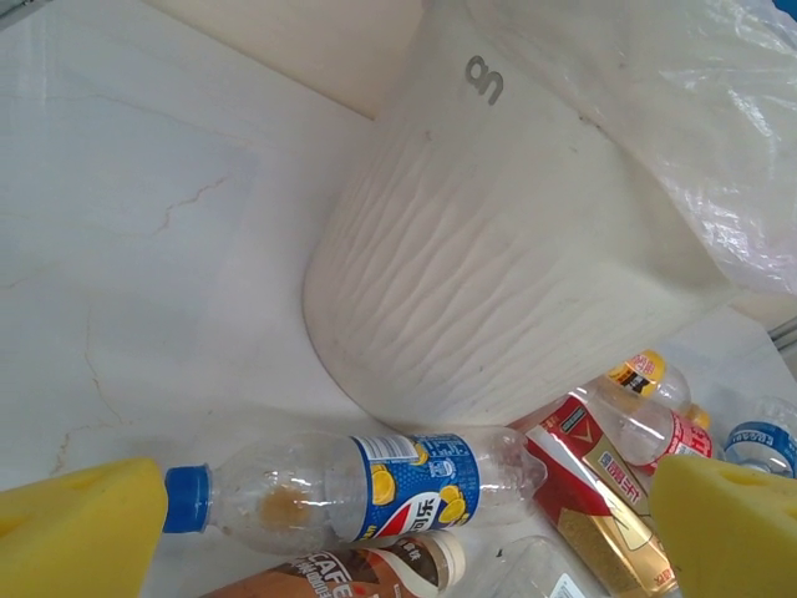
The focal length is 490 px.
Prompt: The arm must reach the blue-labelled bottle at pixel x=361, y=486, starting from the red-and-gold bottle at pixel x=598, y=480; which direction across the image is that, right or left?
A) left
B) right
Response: A) left

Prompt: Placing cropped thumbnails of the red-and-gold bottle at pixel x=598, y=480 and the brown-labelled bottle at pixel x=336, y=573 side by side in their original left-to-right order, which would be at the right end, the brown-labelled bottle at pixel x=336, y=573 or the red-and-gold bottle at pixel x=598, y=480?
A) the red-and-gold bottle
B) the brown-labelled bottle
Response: A) the red-and-gold bottle

